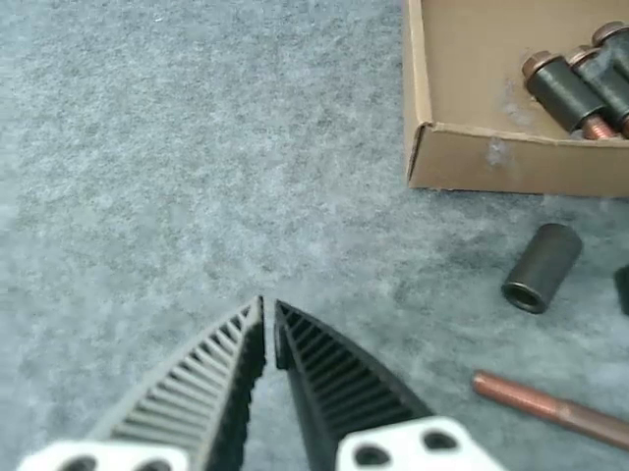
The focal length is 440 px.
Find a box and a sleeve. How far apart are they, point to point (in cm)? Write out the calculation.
Box: pixel (490, 161), depth ~ 17.0 cm
Sleeve: pixel (543, 267), depth ~ 16.3 cm
Difference in the image plane ~ 4.3 cm
Depth difference = 17.0 - 16.3 = 0.7 cm
Straight-line distance = sqrt(difference in the image plane**2 + depth difference**2) = sqrt(4.3**2 + 0.7**2) = 4.4 cm
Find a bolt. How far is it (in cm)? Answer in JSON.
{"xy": [549, 407], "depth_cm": 14.7}
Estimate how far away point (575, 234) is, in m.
0.170
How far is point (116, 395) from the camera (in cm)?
16.8
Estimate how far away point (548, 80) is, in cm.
20.3
